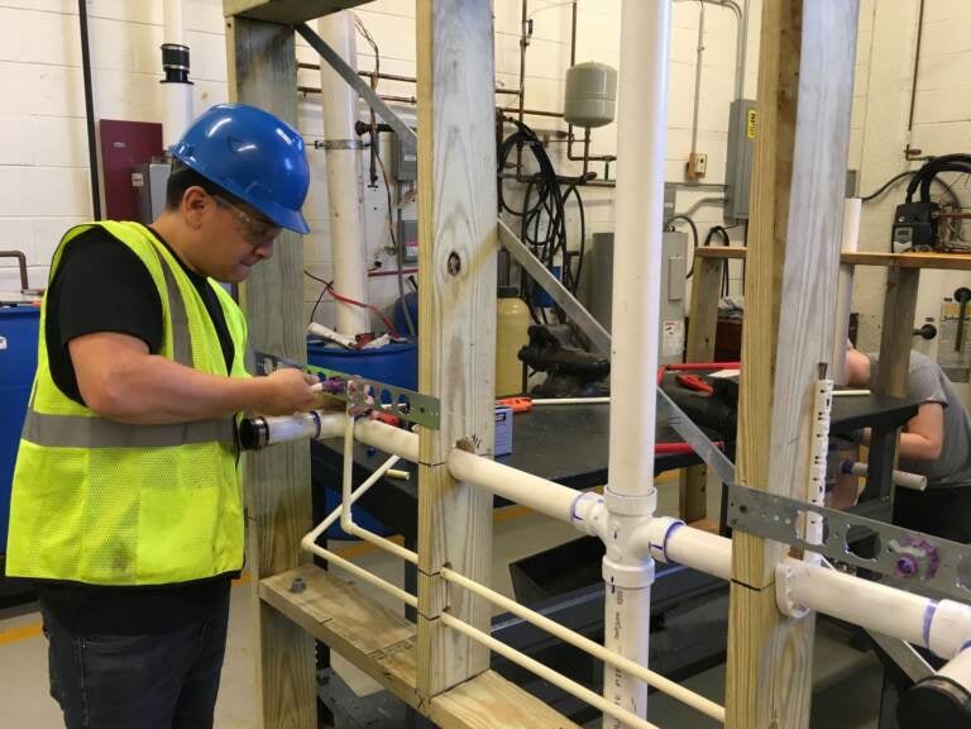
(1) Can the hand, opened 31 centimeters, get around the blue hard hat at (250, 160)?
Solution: Yep.
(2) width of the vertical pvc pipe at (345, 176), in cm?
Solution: ~11 centimeters.
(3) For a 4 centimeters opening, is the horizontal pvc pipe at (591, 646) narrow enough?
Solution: Yep.
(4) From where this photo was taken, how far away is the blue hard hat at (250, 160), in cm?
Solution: ~248 centimeters.
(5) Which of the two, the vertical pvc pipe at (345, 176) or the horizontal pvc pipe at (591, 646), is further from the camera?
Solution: The vertical pvc pipe.
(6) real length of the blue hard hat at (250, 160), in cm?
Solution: ~32 centimeters.
